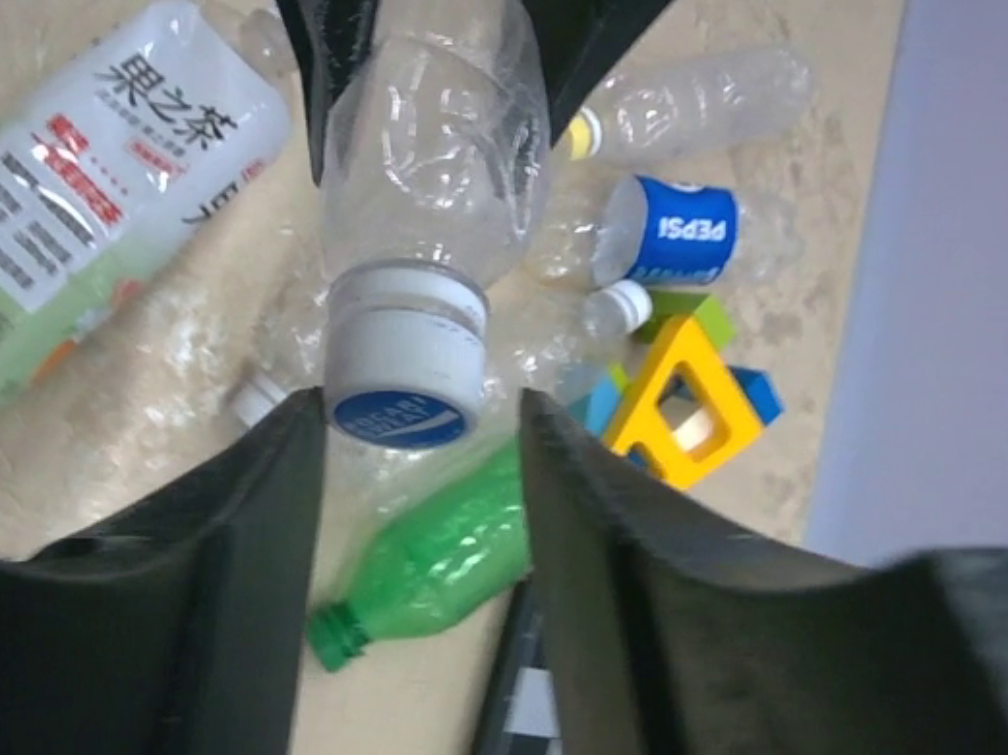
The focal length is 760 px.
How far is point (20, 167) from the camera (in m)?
0.264
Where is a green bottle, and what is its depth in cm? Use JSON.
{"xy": [455, 548], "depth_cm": 37.7}
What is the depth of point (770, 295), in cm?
57.4
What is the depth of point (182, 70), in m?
0.297
